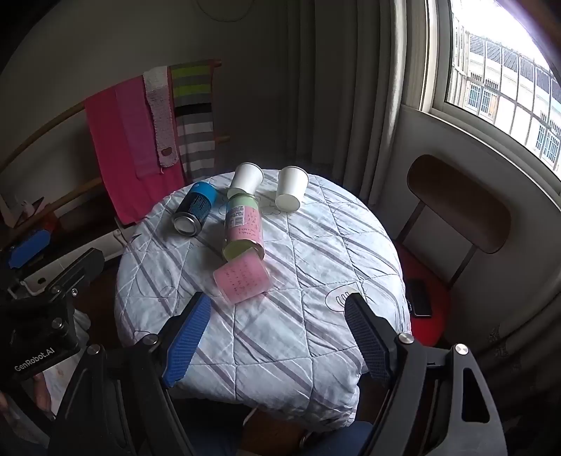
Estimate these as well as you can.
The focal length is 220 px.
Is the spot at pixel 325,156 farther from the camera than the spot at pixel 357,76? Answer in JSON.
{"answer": true}
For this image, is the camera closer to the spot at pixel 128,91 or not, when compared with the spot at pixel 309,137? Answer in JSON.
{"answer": true}
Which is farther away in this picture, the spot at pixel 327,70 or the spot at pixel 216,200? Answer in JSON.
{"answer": "spot at pixel 327,70"}
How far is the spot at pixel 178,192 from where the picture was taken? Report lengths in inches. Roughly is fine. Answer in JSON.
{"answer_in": 21}
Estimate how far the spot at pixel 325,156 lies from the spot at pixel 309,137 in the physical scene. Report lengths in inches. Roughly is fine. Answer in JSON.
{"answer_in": 6}
